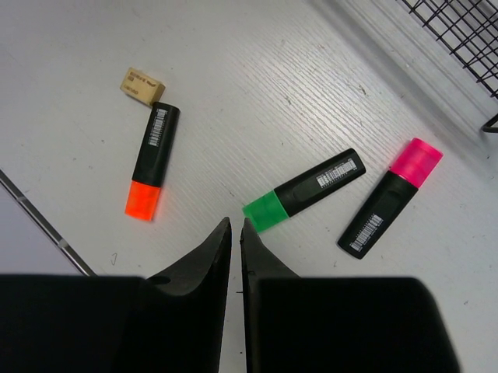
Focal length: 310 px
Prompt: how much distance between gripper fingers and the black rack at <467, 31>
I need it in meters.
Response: Approximately 0.241 meters.

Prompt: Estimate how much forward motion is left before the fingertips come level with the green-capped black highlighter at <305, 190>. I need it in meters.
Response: Estimated 0.076 meters.

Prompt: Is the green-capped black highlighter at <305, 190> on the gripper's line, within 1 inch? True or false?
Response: false

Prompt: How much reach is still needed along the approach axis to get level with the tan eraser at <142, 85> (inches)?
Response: 6.2 inches more.

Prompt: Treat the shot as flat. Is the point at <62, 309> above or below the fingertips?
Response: In the shot, the point at <62, 309> is below the fingertips.

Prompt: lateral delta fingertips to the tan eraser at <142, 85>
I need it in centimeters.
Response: It comes to 8.8 centimeters to the left.

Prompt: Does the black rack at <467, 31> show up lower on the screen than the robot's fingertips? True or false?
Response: False.

